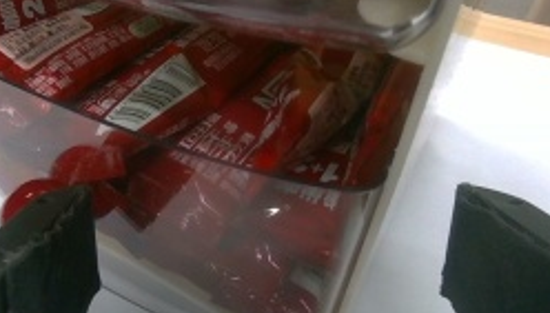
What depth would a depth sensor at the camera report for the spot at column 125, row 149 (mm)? 97 mm from the camera.
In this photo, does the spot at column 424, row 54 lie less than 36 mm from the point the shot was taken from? No.
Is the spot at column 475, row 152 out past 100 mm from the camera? Yes.
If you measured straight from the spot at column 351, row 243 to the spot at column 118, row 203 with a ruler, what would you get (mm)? 48 mm or so.
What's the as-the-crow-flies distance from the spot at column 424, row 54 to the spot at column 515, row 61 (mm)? approx 251 mm
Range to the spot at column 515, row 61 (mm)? The depth is 284 mm.
